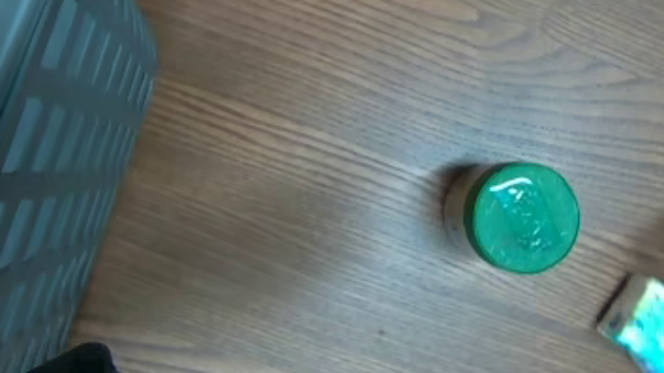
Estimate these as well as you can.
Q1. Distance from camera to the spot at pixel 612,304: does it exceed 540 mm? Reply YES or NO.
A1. NO

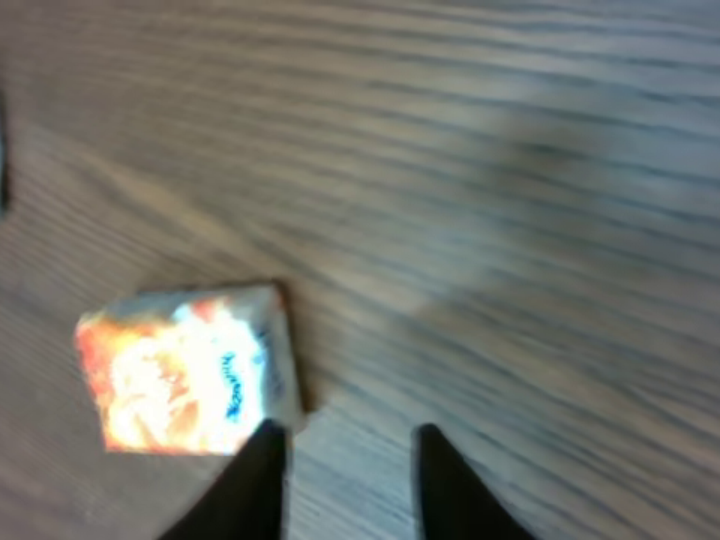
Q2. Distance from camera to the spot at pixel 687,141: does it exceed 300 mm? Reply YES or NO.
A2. NO

